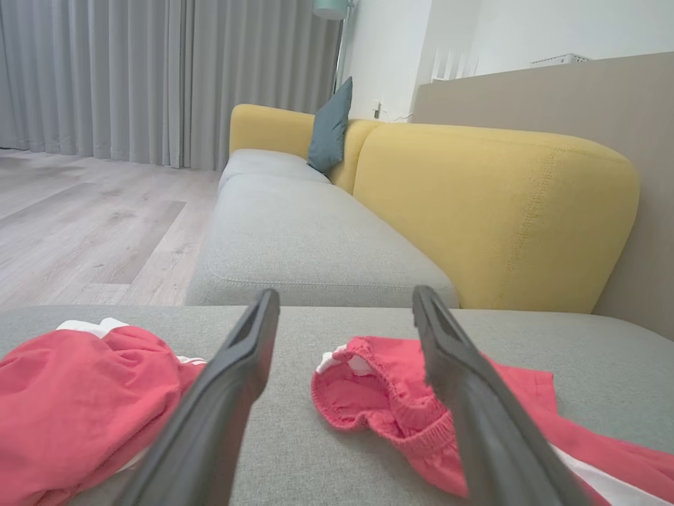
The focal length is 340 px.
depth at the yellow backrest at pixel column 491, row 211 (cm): 74
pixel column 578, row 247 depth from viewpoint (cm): 69
